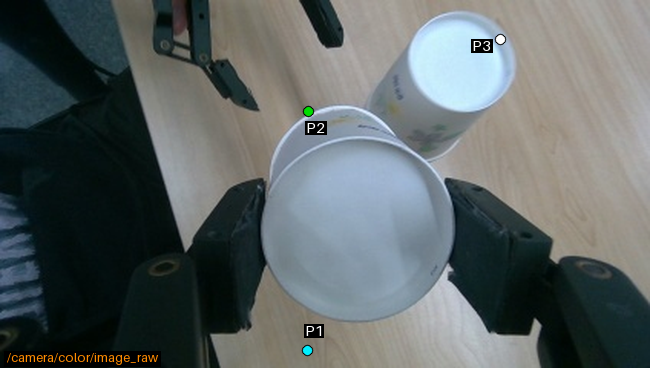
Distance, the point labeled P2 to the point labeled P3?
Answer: about 20.4 cm
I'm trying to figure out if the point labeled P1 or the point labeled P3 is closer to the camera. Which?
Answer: the point labeled P3
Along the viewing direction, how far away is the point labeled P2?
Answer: about 34.3 cm
